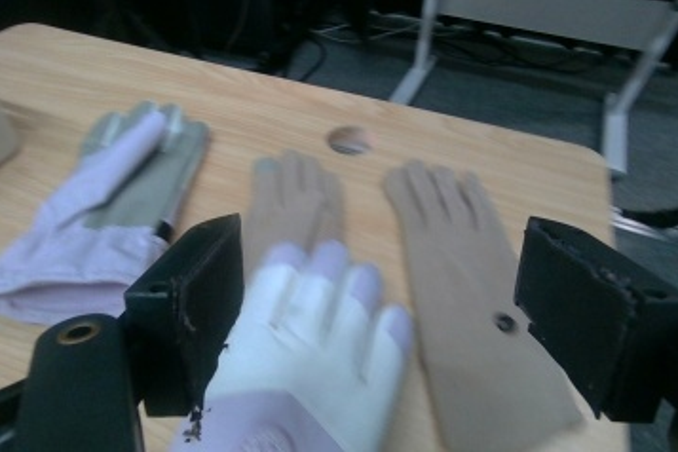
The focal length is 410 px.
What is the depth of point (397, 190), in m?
0.368
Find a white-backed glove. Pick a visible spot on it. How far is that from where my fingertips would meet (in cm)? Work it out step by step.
Where the fingertips would meet: pixel (371, 247), depth ≈ 11.2 cm
White-backed glove: pixel (61, 276), depth ≈ 27.1 cm
Ahead = object depth - fingertip depth = 27.1 - 11.2 = 15.9 cm
Right of the fingertips ≈ -19.2 cm
Down from the fingertips ≈ 2.8 cm
Distance = sqrt(ahead^2 + right^2 + down^2) = sqrt(15.9^2 + (-19.2)^2 + 2.8^2) = 25.1 cm
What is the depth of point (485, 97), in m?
1.618
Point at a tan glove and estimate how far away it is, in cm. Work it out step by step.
Position in the image: (297, 207)
Edges: (249, 214), (342, 214)
Size in the image = 342 - 249 = 93 px
Physical size ≈ 7.9 cm
Distance = focal length * physical size / size in the image = 410 * 7.9 / 93 = 34.8 cm
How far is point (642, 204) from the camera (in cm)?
140.0
